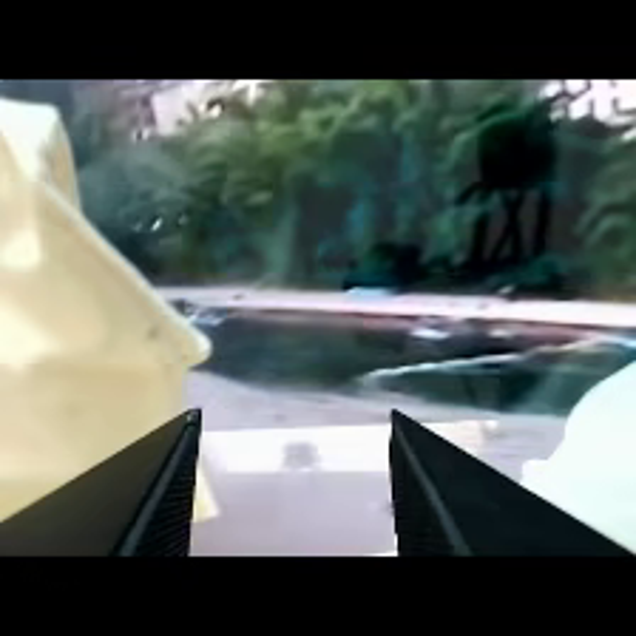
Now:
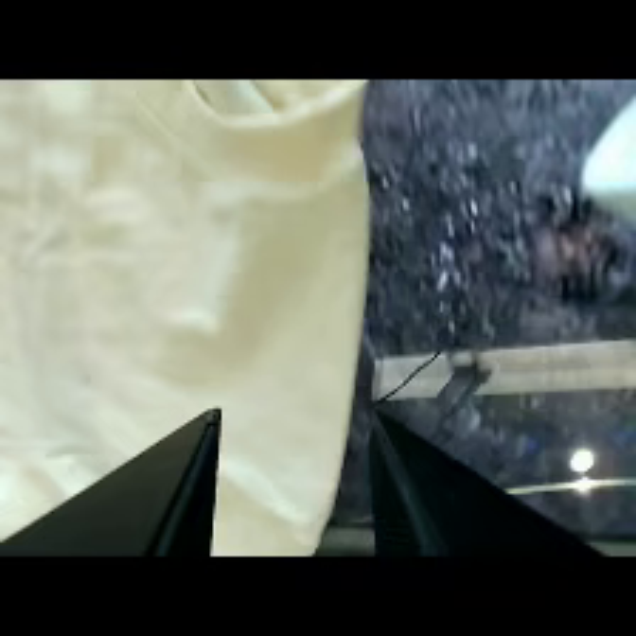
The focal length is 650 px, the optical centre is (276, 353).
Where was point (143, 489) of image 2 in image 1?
on the gripper
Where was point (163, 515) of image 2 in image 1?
on the gripper
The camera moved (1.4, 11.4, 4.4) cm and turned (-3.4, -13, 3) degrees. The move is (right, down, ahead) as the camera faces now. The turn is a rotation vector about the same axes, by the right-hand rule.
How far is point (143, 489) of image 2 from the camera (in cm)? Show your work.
In image 1: it moves with the camera, so can't triangulate
Depth by eye ~ 11.9 cm
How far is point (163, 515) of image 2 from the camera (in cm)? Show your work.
In image 1: it moves with the camera, so can't triangulate
Depth by eye ~ 11.7 cm
